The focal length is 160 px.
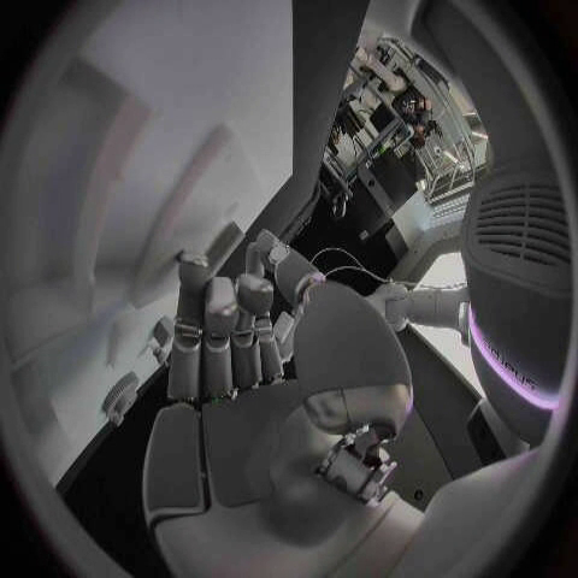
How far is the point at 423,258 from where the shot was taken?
2.02m

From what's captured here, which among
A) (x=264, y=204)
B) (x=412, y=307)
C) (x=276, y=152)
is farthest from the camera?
(x=412, y=307)

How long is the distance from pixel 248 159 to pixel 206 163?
0.127 ft

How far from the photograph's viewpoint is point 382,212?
0.92 m

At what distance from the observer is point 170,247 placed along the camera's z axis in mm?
86

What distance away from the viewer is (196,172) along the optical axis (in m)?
0.07

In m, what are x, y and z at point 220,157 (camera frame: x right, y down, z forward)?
(-0.036, -0.059, 0.074)

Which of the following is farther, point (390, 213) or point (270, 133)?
point (390, 213)

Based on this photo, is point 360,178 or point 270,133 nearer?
point 270,133

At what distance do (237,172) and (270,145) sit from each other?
36 mm

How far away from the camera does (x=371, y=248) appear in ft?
7.46

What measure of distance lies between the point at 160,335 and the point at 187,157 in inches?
5.48

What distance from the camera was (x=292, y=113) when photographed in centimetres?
9.7

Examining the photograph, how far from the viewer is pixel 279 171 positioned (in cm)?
16.8

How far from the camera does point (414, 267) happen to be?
82.47 inches

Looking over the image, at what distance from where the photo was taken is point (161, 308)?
128 mm

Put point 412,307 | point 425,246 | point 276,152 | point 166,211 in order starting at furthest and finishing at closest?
point 425,246, point 412,307, point 276,152, point 166,211

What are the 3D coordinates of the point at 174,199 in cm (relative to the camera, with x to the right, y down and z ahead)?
(-6.1, -4.0, 7.1)

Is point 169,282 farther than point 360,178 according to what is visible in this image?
No

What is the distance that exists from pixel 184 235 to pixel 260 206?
0.13 meters

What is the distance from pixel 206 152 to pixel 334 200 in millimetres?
1191

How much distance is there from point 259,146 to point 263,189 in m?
0.07

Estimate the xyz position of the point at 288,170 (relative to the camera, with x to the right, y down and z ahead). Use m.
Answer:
(0.004, -0.124, 0.189)
